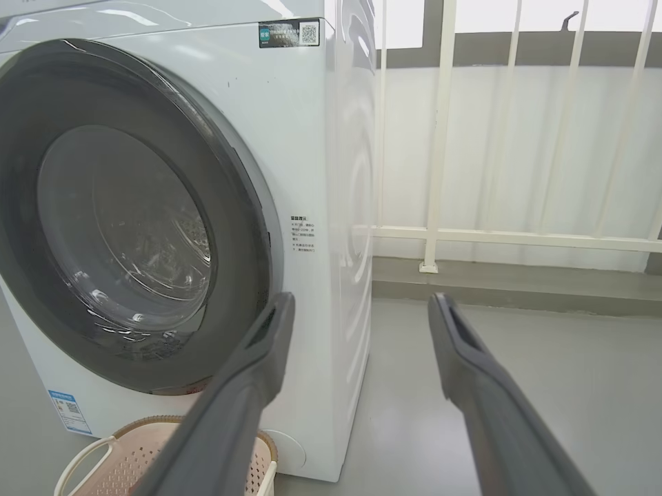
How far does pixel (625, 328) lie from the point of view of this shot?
99.5 centimetres.
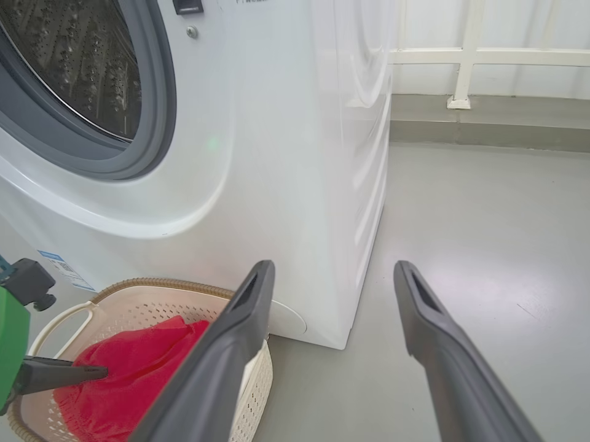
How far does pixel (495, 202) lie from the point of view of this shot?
67.0 centimetres.
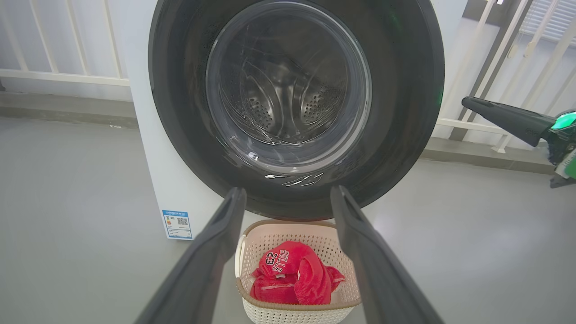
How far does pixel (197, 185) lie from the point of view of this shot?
54.1 centimetres.
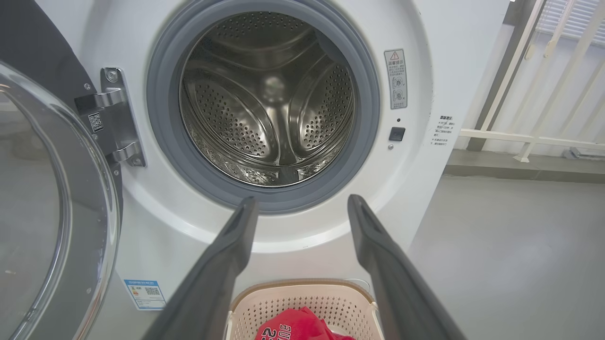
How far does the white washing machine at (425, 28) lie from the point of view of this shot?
27.9 centimetres.
